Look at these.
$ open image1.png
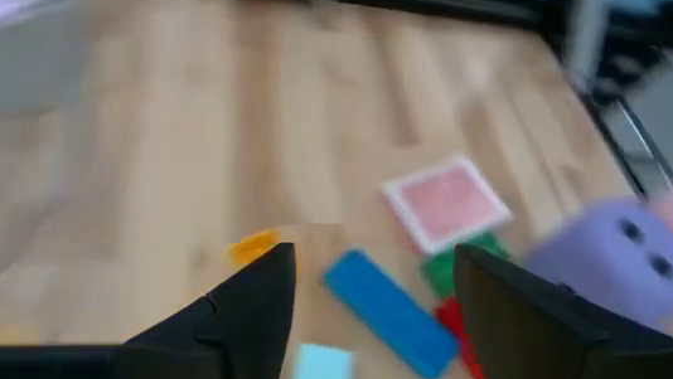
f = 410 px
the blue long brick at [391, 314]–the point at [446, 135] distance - 19.6cm
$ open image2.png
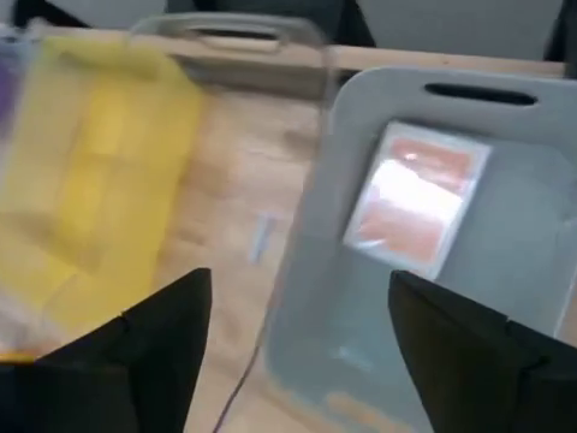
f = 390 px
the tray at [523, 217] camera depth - 24.9cm
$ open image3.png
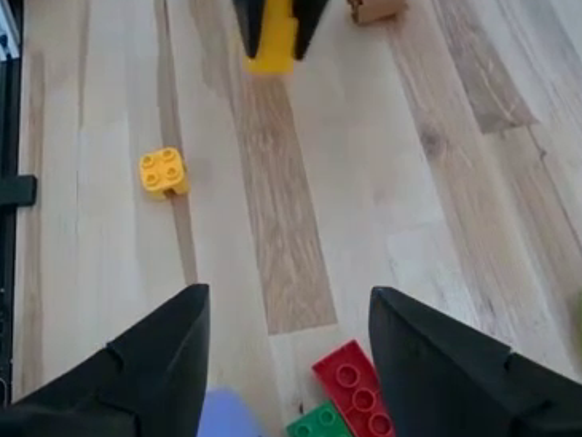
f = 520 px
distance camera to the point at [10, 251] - 38.5cm
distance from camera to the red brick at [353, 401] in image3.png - 30.7cm
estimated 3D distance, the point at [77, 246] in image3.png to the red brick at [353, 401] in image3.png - 22.9cm
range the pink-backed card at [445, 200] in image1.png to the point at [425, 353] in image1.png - 12.0cm
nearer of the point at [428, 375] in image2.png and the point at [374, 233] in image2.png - the point at [428, 375] in image2.png
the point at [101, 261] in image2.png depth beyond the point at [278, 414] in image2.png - 10.4cm
